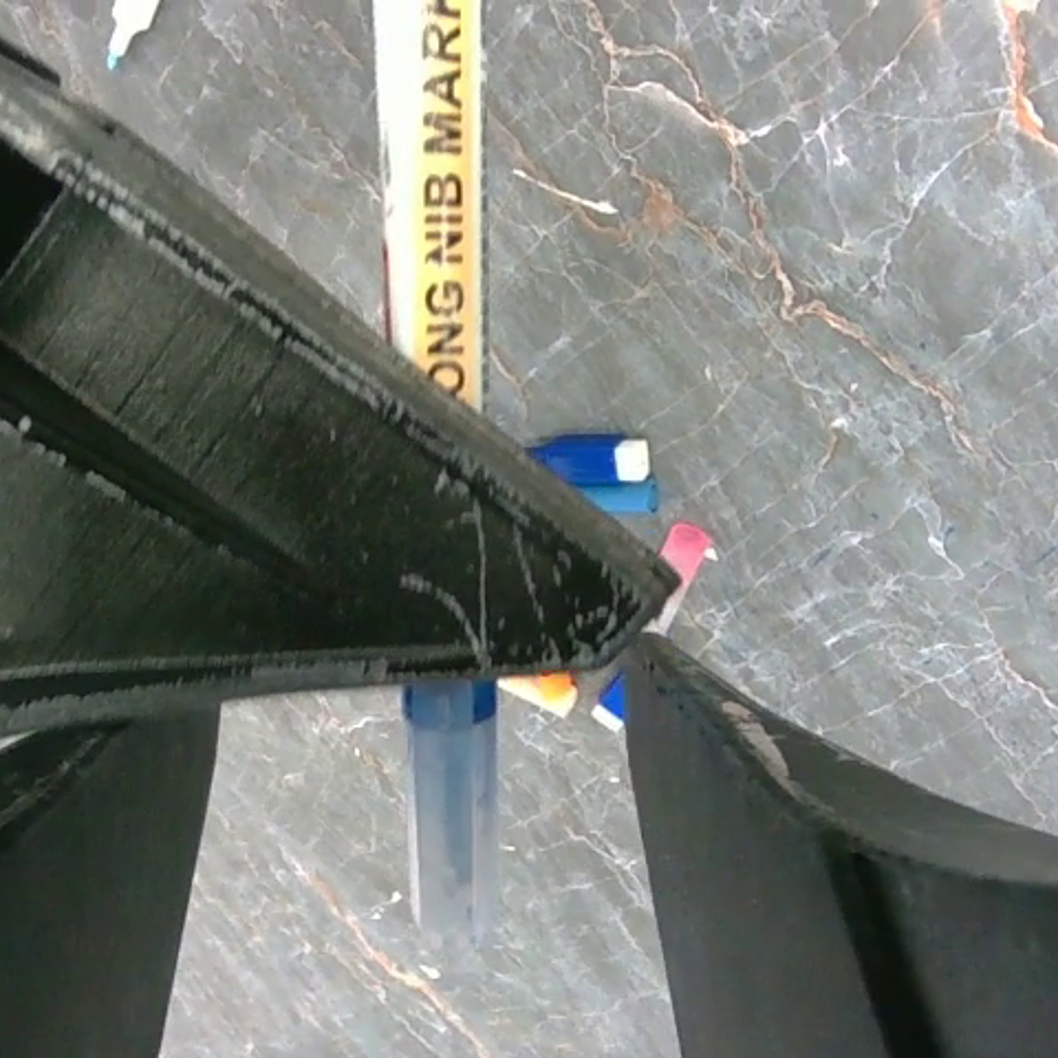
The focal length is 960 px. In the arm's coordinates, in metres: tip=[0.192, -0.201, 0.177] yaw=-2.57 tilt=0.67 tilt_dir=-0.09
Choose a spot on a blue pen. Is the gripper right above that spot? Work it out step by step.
Blue pen: pixel (589, 457)
Going straight down, the gripper lands at: (729, 364)
Gap right in the picture: about -0.036 m
Gap up in the picture: about -0.033 m
Picture right, in the arm's axes = (cos(yaw), sin(yaw)) = (cos(-2.57), sin(-2.57)) = (-0.841, -0.541)
Picture up, in the arm's axes = (-sin(yaw), cos(yaw)) = (0.541, -0.841)
Move = gap right * picture right + gap up * picture up = -0.036 * (-0.841, -0.541) + (-0.033) * (0.541, -0.841) = (0.012, 0.047) m
New position = tip + move = (0.192, -0.201) + (0.012, 0.047) = (0.204, -0.154) m
Length of the move = sqrt(0.012^2 + 0.047^2) = 0.049 m
Lined up (within 0.02 m)? 0.049 >= 0.02, so no
